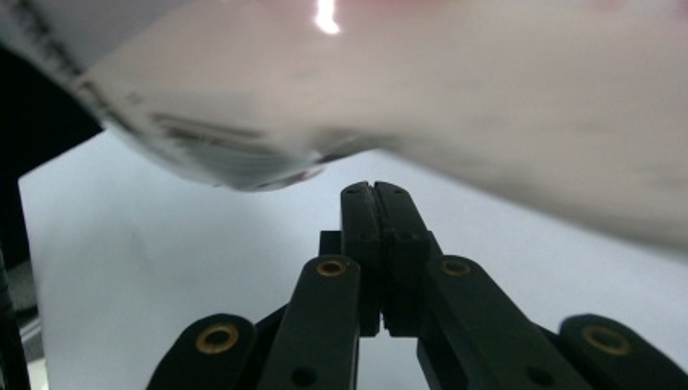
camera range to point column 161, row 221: 9.0 inches
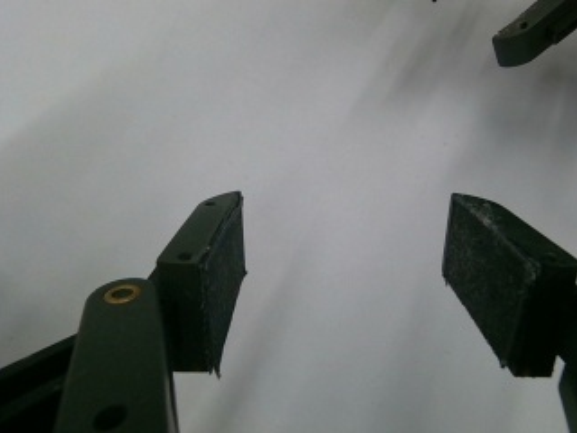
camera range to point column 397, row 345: 6.6 inches
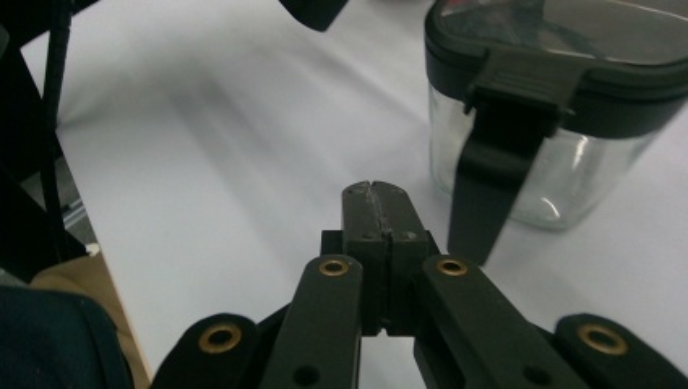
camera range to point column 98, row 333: 8.5 inches
